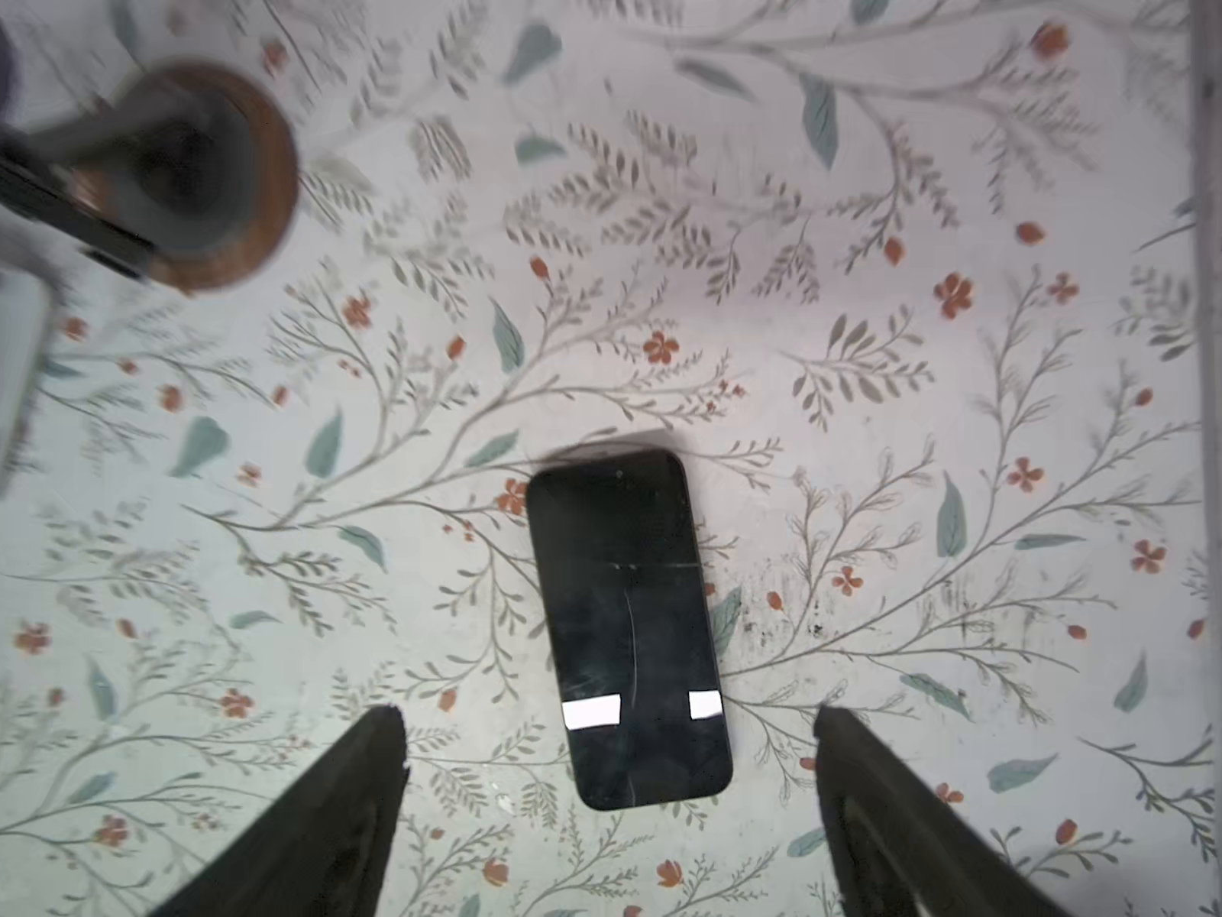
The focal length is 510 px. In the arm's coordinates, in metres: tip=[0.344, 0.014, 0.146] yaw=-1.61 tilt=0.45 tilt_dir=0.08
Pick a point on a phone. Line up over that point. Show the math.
Phone: pixel (618, 562)
Where the gripper would land: (622, 563)
Offset right in the picture ≈ -0.001 m
Offset up in the picture ≈ 0.001 m
Picture right, in the arm's axes = (cos(yaw), sin(yaw)) = (cos(-1.61), sin(-1.61)) = (-0.039, -0.999)
Picture up, in the arm's axes = (-sin(yaw), cos(yaw)) = (0.999, -0.039)
Move = offset right × picture right + offset up × picture up = -0.001 × (-0.039, -0.999) + 0.001 × (0.999, -0.039) = (0.001, 0.001) m
Goal = tip + move = (0.344, 0.014) + (0.001, 0.001) = (0.345, 0.015) m
Length of the move = √(0.001² + 0.001²) = 0.001 m
Already lined up (within 0.02 m)? 0.001 < 0.02, so yes
